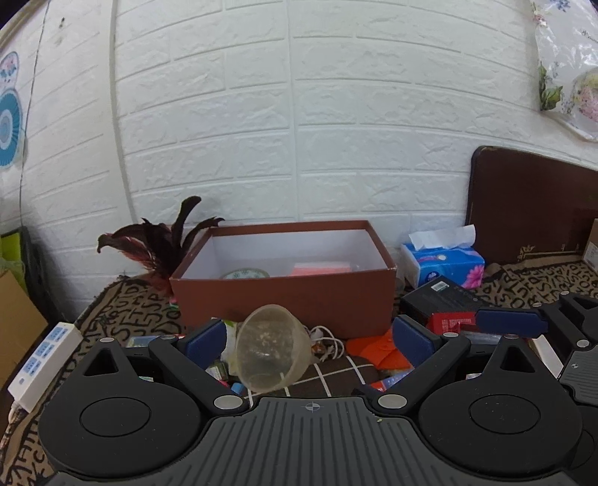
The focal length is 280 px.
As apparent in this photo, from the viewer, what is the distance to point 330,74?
36.9cm

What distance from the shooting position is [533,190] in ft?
1.41

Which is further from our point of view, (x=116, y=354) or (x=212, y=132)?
(x=212, y=132)

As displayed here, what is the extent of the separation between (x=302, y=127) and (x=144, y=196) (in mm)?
315

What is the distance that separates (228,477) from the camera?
0.115 feet

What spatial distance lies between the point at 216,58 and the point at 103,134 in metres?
0.26

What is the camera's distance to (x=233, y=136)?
41.2 centimetres

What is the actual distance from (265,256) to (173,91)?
1.128 ft

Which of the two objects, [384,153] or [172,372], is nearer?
[172,372]

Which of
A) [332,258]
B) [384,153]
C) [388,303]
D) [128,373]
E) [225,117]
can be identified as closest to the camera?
[128,373]

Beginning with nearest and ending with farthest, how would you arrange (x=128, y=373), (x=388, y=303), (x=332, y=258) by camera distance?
(x=128, y=373) → (x=388, y=303) → (x=332, y=258)

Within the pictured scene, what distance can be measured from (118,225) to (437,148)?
62.7cm

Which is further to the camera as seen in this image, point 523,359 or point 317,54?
point 317,54

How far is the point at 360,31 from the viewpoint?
0.33 m

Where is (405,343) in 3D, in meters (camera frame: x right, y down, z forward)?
(0.046, 0.043, 0.126)

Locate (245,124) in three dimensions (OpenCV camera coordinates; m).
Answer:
(-0.104, -0.207, 0.404)

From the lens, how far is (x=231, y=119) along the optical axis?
0.40 meters

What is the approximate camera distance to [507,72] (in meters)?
0.34

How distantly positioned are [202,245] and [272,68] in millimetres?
308

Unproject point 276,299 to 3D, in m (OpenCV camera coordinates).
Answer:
(-0.040, 0.053, 0.327)

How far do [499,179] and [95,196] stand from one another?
801 mm

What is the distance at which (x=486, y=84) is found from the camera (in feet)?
1.18

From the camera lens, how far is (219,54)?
1.131ft
